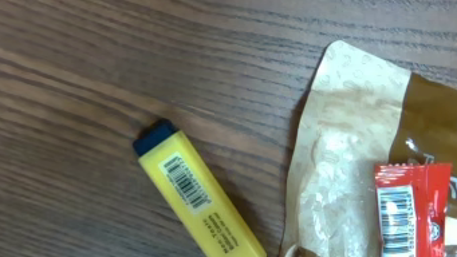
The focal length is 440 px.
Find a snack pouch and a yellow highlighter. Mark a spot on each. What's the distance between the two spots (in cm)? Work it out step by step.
Snack pouch: pixel (383, 117), depth ≈ 20.3 cm
Yellow highlighter: pixel (172, 163), depth ≈ 20.4 cm
Difference across the image ≈ 10.1 cm
Depth difference = 20.4 - 20.3 = 0.1 cm
Total distance = √(difference across the image² + depth difference²) = √(10.1² + 0.1²) = 10.1 cm
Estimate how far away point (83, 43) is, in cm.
20.7
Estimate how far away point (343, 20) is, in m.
0.21
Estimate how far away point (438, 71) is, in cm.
21.4
